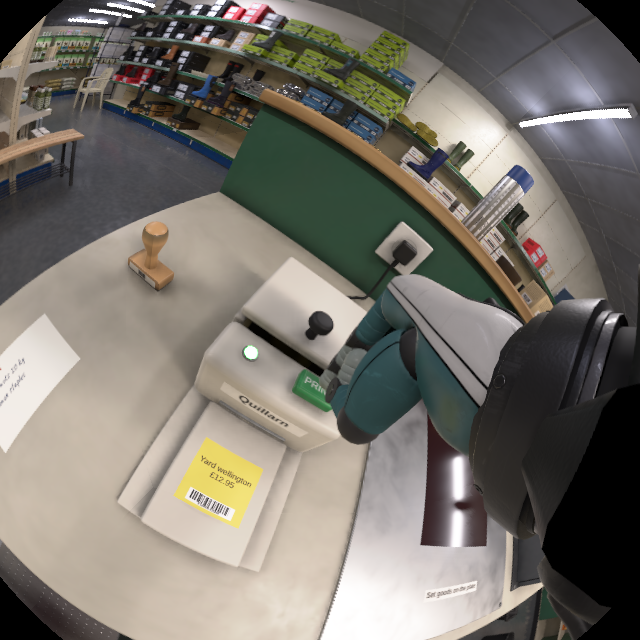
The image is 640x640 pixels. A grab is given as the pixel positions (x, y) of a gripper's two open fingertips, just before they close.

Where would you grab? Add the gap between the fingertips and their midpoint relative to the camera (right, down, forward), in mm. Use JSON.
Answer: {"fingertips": [[136, 234], [171, 261]], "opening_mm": 62, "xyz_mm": [-186, -81, 224]}

